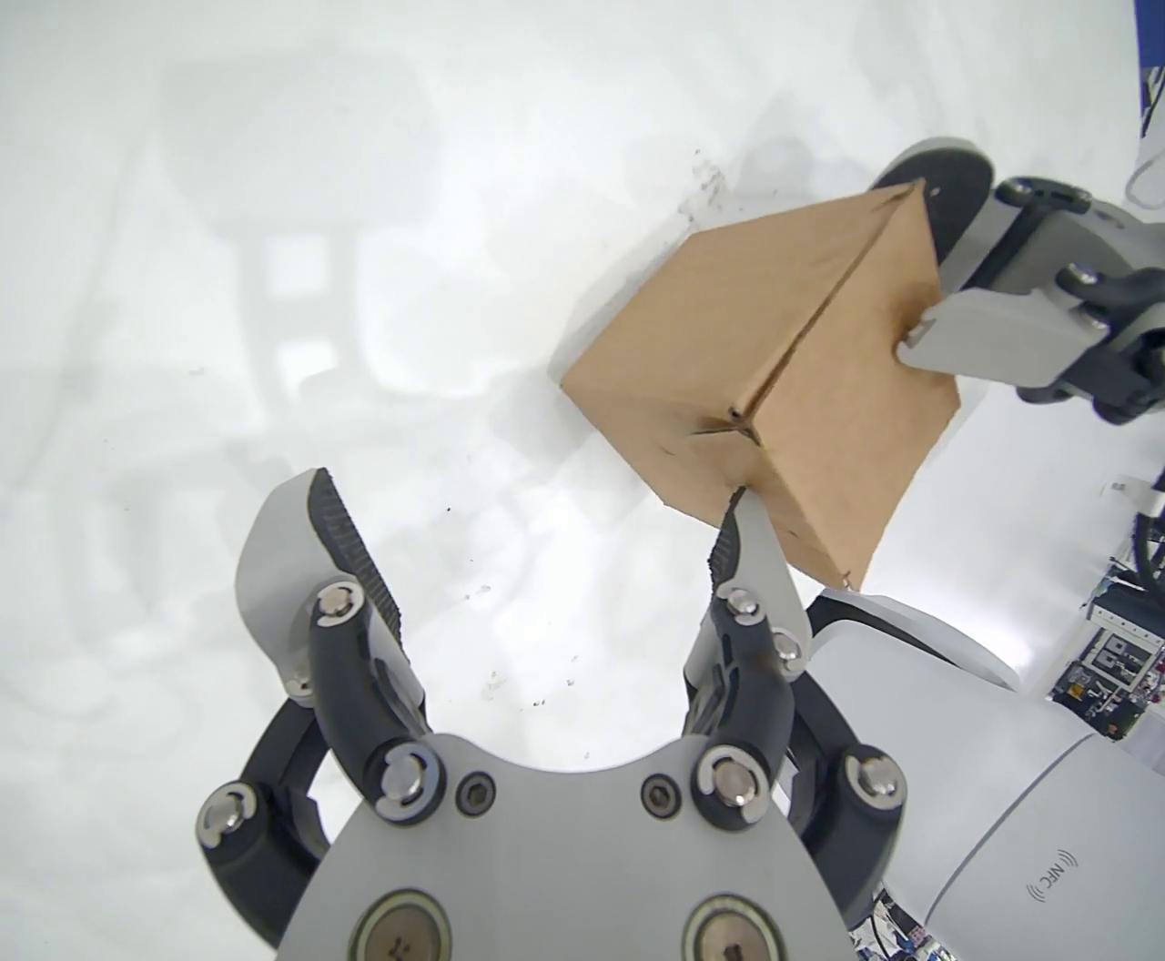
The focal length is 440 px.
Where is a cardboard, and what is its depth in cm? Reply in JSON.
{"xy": [750, 365], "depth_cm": 10.3}
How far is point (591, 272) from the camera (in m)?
0.159
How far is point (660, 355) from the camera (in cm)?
13.0
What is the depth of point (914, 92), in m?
0.182
